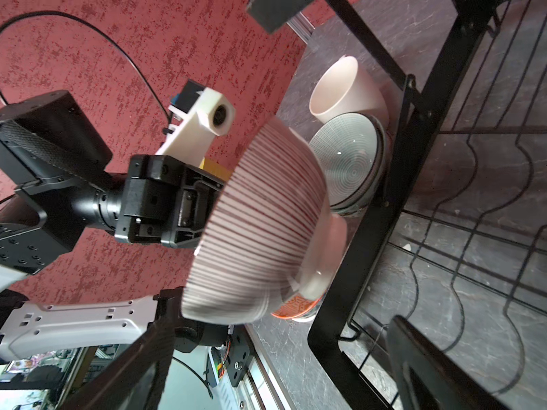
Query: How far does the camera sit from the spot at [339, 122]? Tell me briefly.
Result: The spot at [339, 122] is at a depth of 28.9 centimetres.
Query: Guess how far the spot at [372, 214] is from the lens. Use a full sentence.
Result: Measured from the camera, the spot at [372, 214] is 23.6 centimetres away.
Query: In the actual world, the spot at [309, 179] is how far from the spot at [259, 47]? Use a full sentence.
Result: A straight line from the spot at [309, 179] to the spot at [259, 47] would be 74.0 centimetres long.
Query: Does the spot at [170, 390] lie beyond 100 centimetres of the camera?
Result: No.
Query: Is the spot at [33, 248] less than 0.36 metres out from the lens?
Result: Yes.
